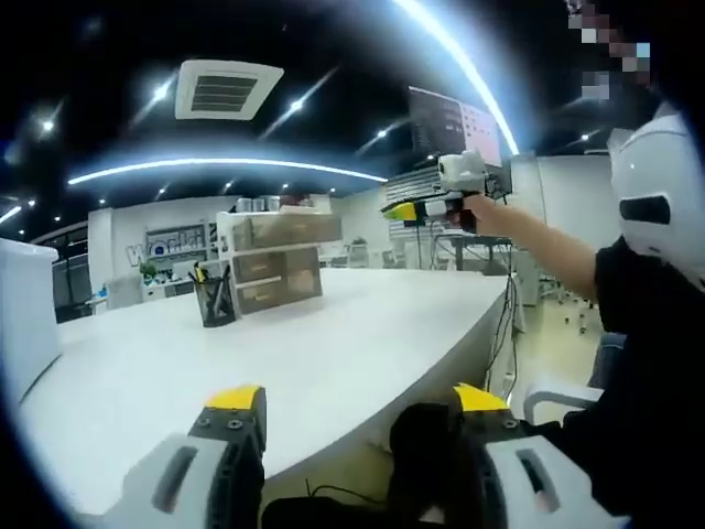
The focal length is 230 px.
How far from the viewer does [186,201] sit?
4.000 metres

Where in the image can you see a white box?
(22, 321)

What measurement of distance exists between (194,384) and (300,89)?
117.87 inches

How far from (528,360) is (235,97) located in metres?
3.401

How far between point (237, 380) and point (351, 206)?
6069 mm

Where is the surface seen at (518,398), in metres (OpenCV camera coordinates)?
(0.942, 0.698, 0.982)

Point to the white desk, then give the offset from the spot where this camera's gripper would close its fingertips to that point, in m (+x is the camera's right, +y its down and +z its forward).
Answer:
[331,354], offset (-0.030, 0.044, 0.156)

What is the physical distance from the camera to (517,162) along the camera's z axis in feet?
11.298

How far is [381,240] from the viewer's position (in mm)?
5646

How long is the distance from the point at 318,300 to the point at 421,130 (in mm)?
810

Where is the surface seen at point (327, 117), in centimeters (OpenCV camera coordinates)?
(-42.5, -231.6, 272.4)

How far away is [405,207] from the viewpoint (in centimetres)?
34.5

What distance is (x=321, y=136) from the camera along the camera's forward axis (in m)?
3.234

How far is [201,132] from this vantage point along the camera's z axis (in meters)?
2.210

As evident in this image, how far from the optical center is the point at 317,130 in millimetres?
3034

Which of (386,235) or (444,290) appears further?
(386,235)

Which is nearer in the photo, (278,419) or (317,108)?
(278,419)

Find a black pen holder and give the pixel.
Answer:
[215, 298]

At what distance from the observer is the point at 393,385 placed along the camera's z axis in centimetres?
20.1

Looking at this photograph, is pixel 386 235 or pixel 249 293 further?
pixel 386 235
